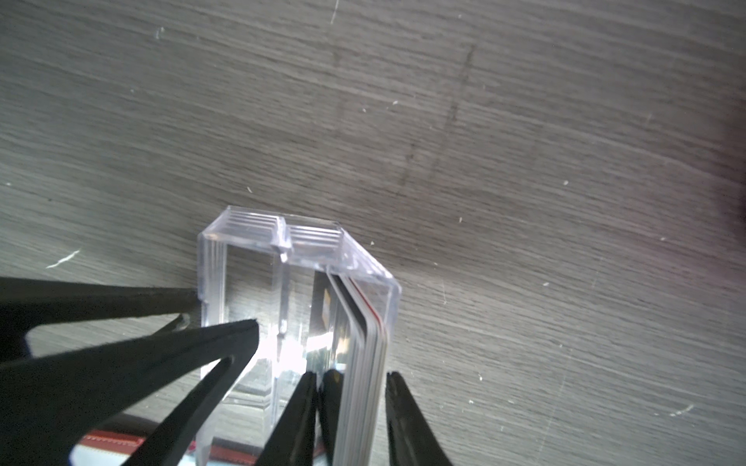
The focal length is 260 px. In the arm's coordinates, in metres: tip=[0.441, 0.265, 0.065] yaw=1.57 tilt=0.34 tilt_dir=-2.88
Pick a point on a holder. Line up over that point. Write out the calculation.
Holder: pixel (113, 440)
Going straight down, the gripper lands at: (355, 384)
Gap right in the picture ≈ -0.148 m
Gap up in the picture ≈ -0.071 m
Picture right, in the arm's axes = (cos(yaw), sin(yaw)) = (cos(1.57), sin(1.57)) = (0.001, 1.000)
Picture up, in the arm's axes = (-sin(yaw), cos(yaw)) = (-1.000, 0.001)
Move = gap right × picture right + gap up × picture up = -0.148 × (0.001, 1.000) + (-0.071) × (-1.000, 0.001) = (0.071, -0.148) m
Target = tip + move = (0.441, 0.265) + (0.071, -0.148) = (0.512, 0.117) m
Length of the move = √(0.071² + (-0.148)²) = 0.164 m
Lined up before the move (within 0.02 m)? 0.164 ≥ 0.02, so no
